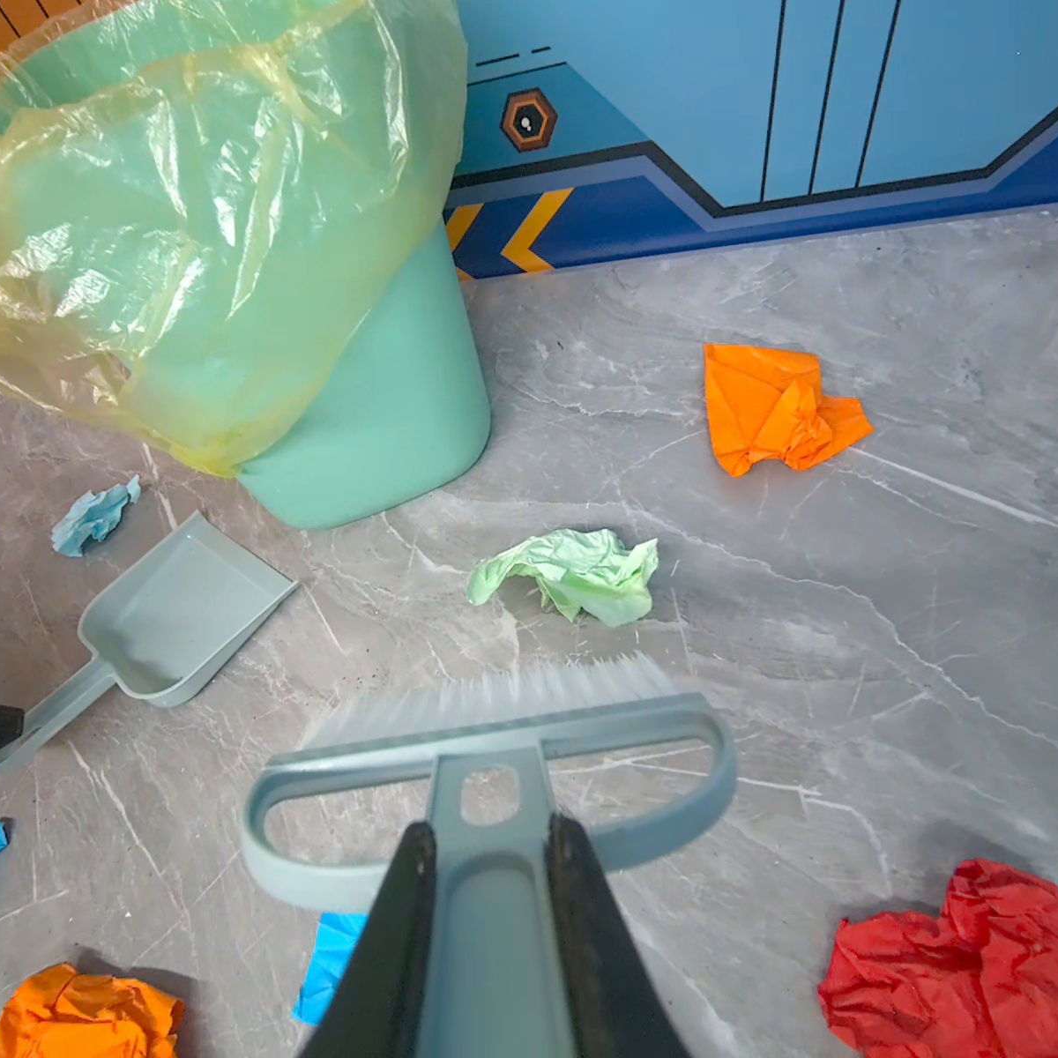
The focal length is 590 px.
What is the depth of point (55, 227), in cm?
21.9
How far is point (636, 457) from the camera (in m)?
0.410
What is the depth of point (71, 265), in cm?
22.6
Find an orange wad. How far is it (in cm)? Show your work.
Location: (83, 1013)
Opposite edges: (3, 1010), (184, 1010)
Apparent span = 184 − 3 = 181 px
Physical span ≈ 8.7 cm
Distance = focal length × physical span ÷ apparent span = 590 × 8.7 ÷ 181 = 28.4 cm
